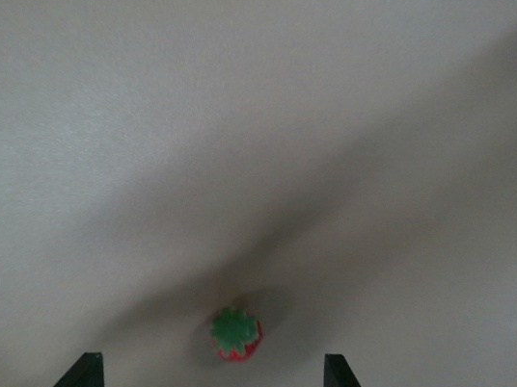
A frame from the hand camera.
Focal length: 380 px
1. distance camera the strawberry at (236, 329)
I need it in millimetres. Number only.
218
